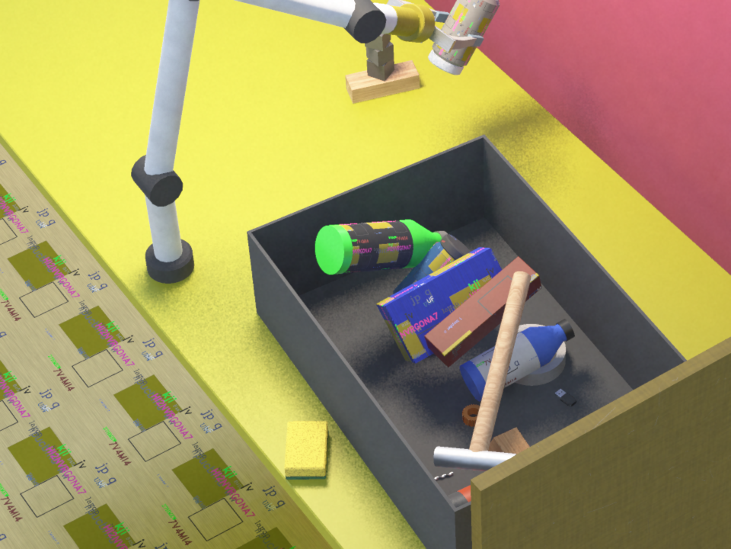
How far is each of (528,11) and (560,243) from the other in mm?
605

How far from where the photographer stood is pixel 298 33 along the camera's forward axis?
3802mm

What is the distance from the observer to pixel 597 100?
11.868ft

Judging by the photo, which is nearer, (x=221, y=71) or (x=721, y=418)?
(x=721, y=418)

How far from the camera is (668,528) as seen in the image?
2.753m

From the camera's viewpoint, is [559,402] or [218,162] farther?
[218,162]

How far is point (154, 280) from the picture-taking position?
339.4cm

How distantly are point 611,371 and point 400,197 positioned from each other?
41.2 centimetres

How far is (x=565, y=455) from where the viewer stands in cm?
251.6

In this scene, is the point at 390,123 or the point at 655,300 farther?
the point at 390,123

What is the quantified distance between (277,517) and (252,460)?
5.90 inches

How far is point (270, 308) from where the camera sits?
3.262 metres

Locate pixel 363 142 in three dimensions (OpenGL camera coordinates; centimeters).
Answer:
(-0.3, 21.3, -359.7)

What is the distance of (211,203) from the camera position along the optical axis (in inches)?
138.39

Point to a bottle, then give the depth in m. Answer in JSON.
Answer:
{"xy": [373, 246], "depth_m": 3.157}

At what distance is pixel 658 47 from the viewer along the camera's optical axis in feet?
11.099

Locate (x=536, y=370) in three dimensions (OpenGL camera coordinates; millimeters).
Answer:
(246, -137, -3196)

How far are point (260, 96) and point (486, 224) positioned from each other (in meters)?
0.489
